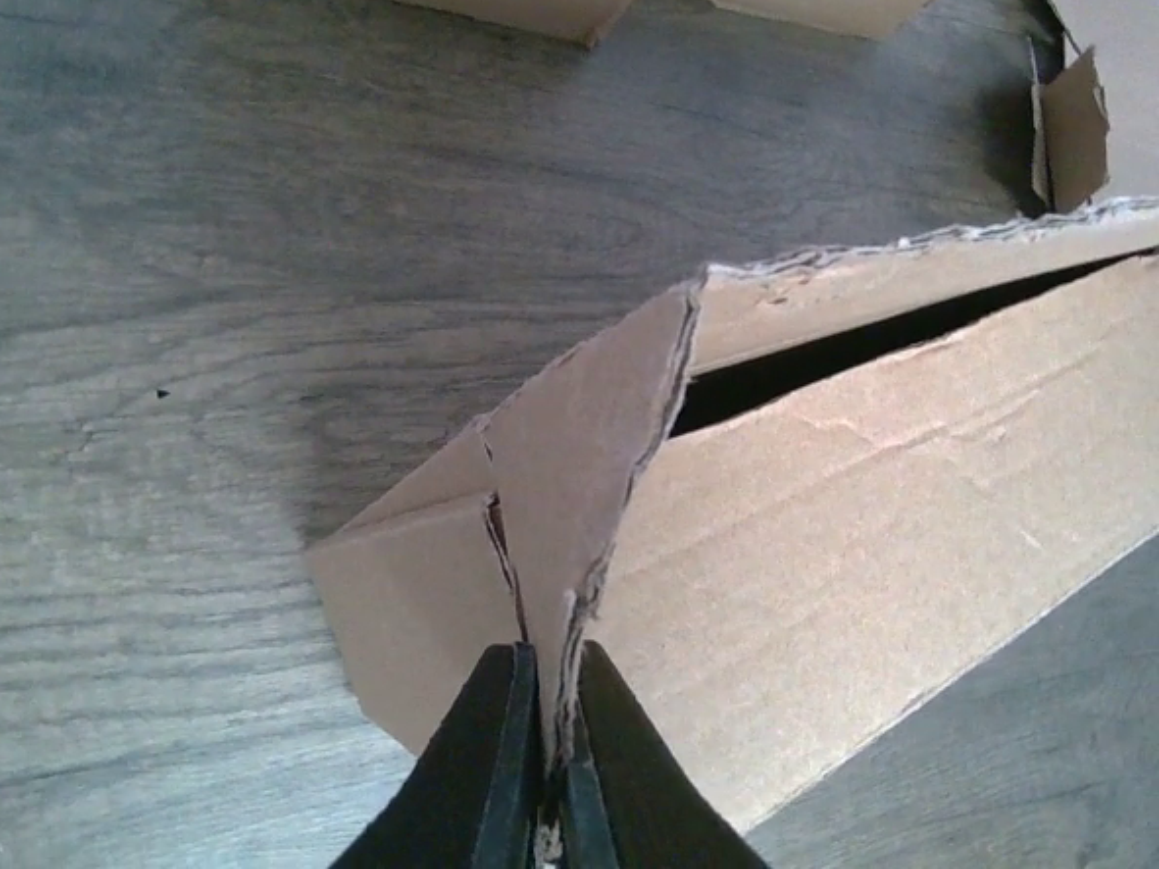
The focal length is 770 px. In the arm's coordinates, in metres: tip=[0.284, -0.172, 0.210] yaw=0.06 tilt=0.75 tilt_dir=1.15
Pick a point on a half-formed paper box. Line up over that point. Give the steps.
Half-formed paper box: pixel (812, 481)
Going straight down, the gripper lands at: (544, 685)
Gap right in the picture ≈ 0.055 m
Gap up in the picture ≈ 0.029 m
Picture right, in the arm's axes = (cos(yaw), sin(yaw)) = (cos(0.06), sin(0.06)) = (0.998, 0.060)
Picture up, in the arm's axes = (-sin(yaw), cos(yaw)) = (-0.060, 0.998)
Move = gap right · picture right + gap up · picture up = 0.055 · (0.998, 0.060) + 0.029 · (-0.060, 0.998) = (0.053, 0.032) m
Goal = tip + move = (0.284, -0.172) + (0.053, 0.032) = (0.337, -0.140) m
Distance to move = √(0.053² + 0.032²) = 0.062 m
Lined up before the move (within 0.02 m)? 0.062 ≥ 0.02, so no
